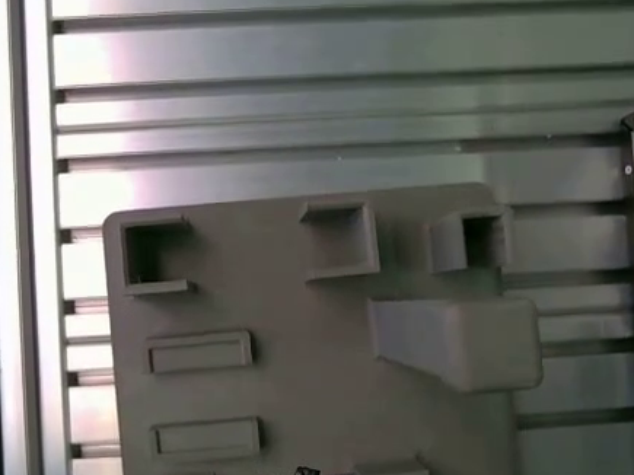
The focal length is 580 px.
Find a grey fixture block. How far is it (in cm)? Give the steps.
Location: (478, 344)
Edge pixels: (454, 300), (456, 389)
Apparent size = √((456 − 454)² + (389 − 300)²) = 89 px
Physical size ≈ 2.8 cm
Depth = focal length × physical size / apparent size = 580 × 2.8 / 89 = 18.2 cm
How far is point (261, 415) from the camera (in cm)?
31.5
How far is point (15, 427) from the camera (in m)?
0.319
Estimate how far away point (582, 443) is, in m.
0.326
